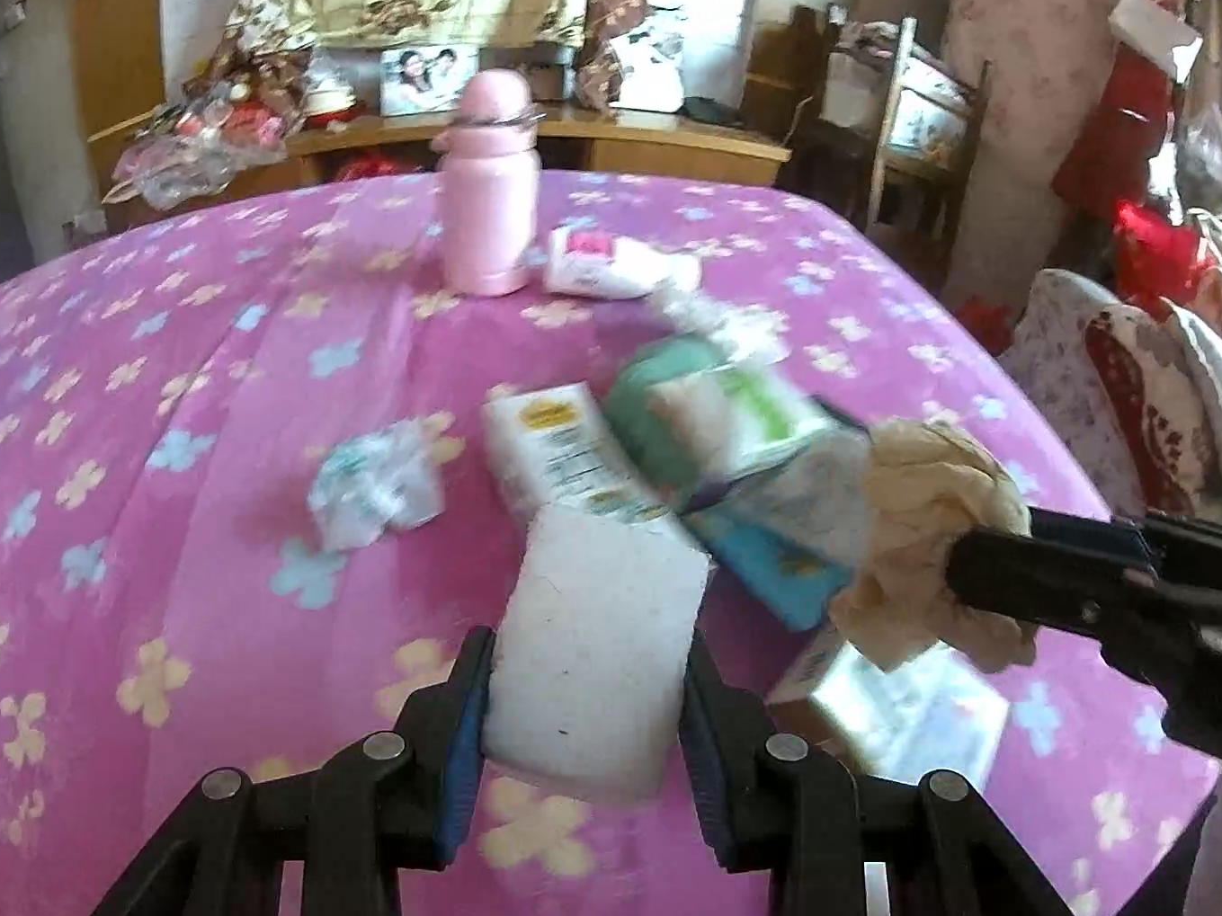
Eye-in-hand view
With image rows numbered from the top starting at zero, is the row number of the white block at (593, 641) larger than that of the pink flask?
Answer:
yes
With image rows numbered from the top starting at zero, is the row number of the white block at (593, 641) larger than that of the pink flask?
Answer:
yes
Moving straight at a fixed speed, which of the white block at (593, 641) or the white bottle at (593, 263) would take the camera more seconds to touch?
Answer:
the white bottle
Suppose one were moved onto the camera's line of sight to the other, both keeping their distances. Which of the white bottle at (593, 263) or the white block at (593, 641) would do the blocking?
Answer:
the white block
